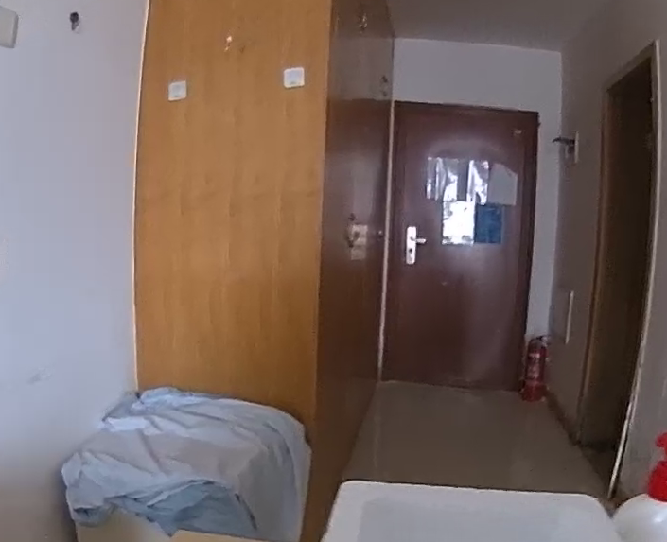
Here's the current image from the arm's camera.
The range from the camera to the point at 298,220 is 169.2 cm.
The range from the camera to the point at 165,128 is 172.9 cm.
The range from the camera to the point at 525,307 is 405.1 cm.
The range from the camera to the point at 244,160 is 170.1 cm.
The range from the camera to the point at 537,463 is 269.4 cm.
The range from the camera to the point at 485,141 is 403.2 cm.
